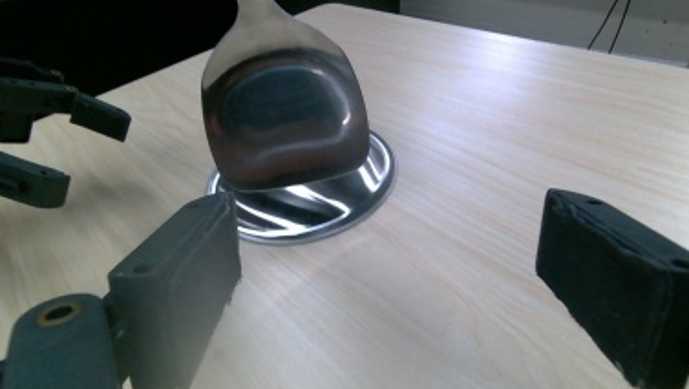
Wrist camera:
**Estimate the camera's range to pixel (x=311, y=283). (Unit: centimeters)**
23.1 cm.

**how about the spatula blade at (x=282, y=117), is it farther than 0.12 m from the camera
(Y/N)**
Y.

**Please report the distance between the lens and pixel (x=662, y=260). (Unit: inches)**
2.6 in.

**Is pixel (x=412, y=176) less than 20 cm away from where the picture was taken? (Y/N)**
N.

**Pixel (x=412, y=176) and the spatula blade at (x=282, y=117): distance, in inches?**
5.1 in.

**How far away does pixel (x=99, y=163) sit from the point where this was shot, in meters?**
0.361 m.

